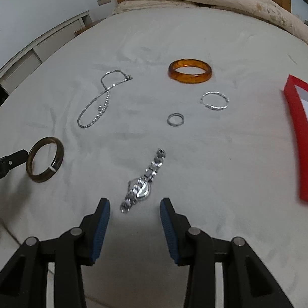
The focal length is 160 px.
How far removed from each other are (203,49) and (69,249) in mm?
394

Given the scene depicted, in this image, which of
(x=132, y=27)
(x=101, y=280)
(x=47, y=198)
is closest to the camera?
(x=101, y=280)

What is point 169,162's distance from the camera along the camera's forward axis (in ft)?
0.52

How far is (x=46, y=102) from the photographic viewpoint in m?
0.28

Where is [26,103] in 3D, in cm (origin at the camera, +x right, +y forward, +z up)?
(-35.6, 31.3, 15.1)

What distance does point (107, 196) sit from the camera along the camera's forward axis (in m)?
0.15

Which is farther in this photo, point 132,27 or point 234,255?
point 132,27

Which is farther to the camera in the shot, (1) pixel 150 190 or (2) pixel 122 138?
(2) pixel 122 138

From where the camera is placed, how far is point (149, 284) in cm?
10.1

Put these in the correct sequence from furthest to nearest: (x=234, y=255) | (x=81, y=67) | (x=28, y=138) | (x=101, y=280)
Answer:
(x=81, y=67) > (x=28, y=138) > (x=101, y=280) > (x=234, y=255)

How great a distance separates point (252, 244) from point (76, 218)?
0.18 metres

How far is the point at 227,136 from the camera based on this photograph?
0.16 meters

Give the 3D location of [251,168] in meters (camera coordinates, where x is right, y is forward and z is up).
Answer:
(0.104, 0.141, -0.014)

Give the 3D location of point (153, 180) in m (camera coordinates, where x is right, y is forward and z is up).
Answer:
(0.000, 0.152, -0.025)

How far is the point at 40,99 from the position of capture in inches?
11.63

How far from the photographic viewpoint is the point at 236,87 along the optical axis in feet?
0.67

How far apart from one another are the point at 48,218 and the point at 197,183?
0.580 feet

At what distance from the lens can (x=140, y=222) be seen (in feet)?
0.44

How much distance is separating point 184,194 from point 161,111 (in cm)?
11.0

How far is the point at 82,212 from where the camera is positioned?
0.471 feet

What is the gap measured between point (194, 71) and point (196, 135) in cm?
14.1

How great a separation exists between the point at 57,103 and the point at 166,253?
0.32 metres
